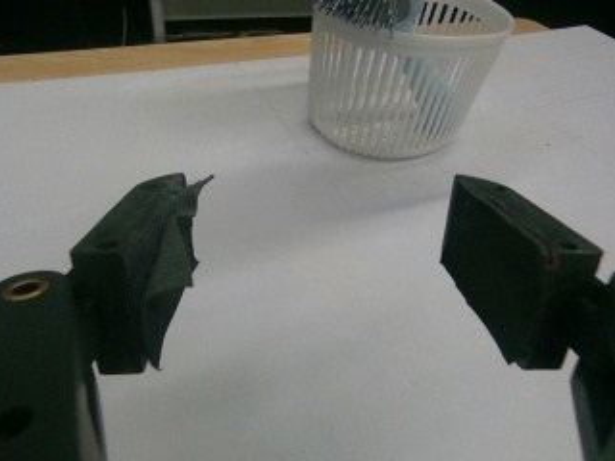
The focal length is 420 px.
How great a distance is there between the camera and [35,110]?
0.304 m

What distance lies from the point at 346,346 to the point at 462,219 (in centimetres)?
11.8

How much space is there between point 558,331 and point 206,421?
0.139m

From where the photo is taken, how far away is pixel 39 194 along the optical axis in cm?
24.4

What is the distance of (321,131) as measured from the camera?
321 millimetres

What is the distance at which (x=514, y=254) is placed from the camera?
0.278 ft

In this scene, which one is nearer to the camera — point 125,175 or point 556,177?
point 125,175

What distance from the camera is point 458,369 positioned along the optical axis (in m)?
0.201

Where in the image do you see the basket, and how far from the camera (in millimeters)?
(404, 81), 265 millimeters

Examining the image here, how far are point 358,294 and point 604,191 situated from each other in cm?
23.5

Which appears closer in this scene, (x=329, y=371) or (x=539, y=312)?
(x=539, y=312)

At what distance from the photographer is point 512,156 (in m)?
0.343

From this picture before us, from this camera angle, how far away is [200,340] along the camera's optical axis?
0.193 m

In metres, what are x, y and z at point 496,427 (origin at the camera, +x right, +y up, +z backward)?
(0.083, -0.087, -0.184)

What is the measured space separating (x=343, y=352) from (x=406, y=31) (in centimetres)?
19.4

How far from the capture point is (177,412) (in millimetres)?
170

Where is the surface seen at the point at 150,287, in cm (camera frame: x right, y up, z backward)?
(-3.1, -1.1, -8.2)

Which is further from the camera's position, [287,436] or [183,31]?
[183,31]
